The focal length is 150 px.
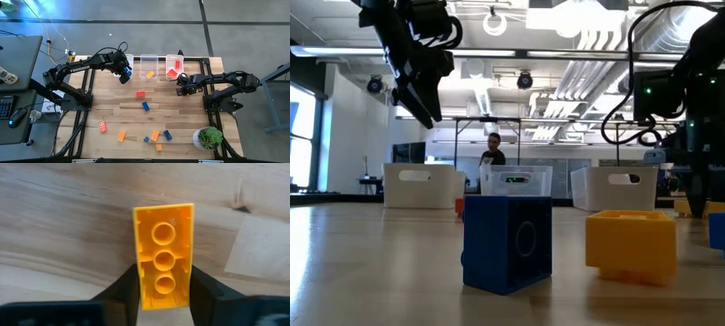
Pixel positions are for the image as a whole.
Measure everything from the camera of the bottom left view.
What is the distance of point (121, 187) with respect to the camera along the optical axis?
10.1 cm

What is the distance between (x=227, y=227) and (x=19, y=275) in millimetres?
169

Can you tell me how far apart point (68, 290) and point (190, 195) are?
0.405ft

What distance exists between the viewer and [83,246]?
0.112m

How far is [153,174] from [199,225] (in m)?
0.049

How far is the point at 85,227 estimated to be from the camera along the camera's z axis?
10.8 centimetres

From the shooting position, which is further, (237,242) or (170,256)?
(237,242)

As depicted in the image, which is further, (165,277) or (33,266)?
(33,266)

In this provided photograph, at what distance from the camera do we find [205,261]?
117mm

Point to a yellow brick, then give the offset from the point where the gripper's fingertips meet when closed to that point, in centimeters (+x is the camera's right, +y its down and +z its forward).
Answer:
(164,253), offset (0.0, -1.3, -1.9)

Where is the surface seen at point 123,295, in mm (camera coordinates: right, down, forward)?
(-10, 22, 63)

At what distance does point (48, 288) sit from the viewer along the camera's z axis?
0.401ft

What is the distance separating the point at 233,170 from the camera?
99mm

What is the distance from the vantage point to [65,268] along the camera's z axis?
0.384ft

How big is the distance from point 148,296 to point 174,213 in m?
0.054

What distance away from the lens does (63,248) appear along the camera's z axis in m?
0.113

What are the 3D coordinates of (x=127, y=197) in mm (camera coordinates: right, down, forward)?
(-14, -34, 103)
